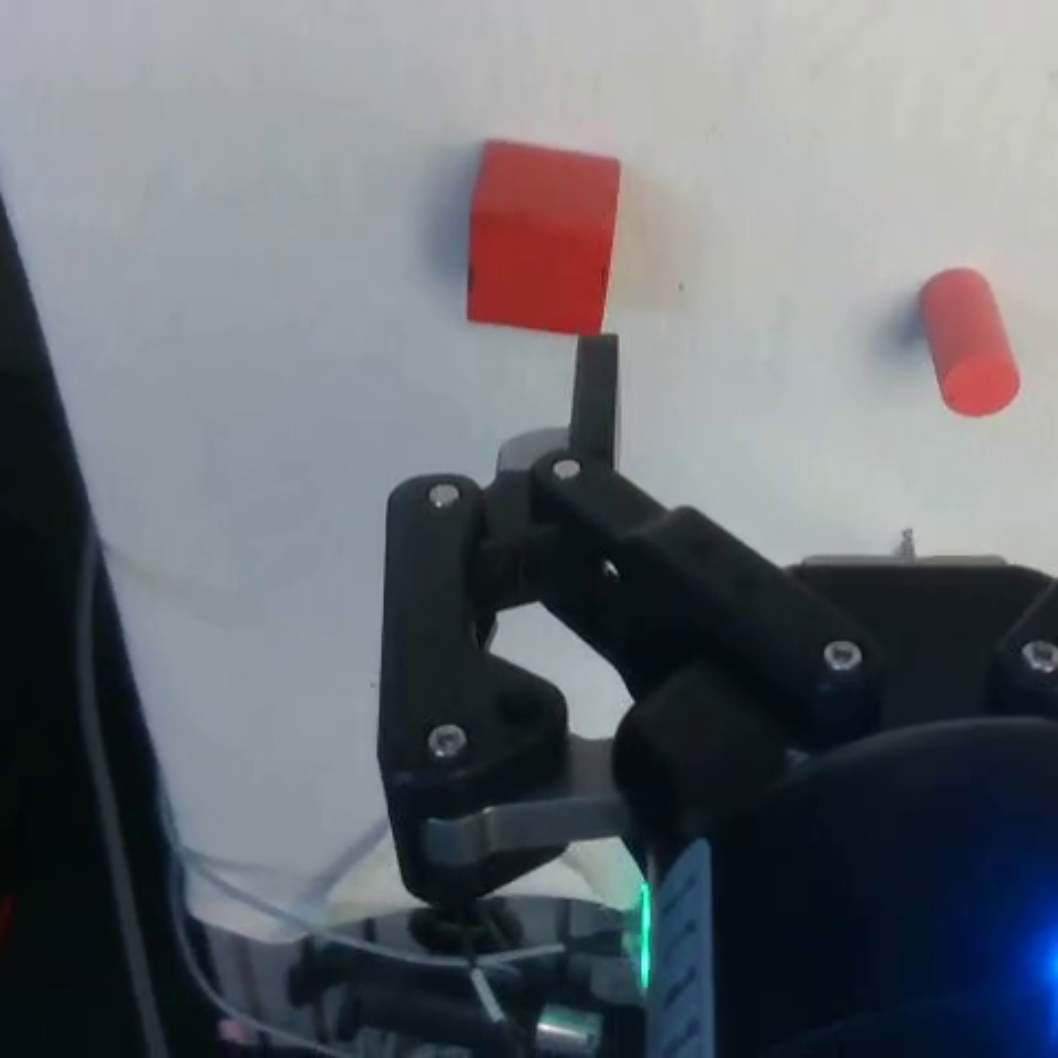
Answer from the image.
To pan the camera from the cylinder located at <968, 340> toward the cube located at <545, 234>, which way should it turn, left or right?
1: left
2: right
1

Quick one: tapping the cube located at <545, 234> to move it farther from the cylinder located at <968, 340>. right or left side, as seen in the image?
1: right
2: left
1

